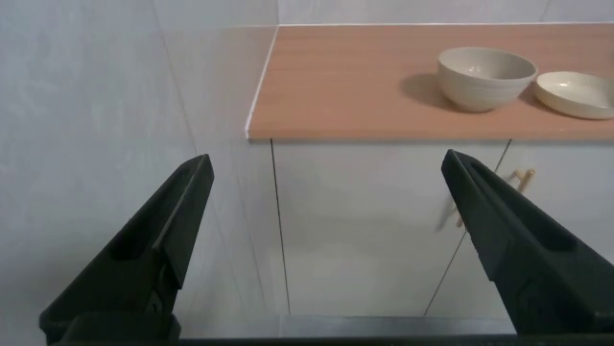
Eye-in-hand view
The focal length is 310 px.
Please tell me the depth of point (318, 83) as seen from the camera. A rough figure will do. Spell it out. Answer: sixty centimetres
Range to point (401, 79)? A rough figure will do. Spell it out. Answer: sixty-two centimetres
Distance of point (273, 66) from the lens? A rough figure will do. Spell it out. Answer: sixty-six centimetres
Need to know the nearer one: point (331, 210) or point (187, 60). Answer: point (187, 60)
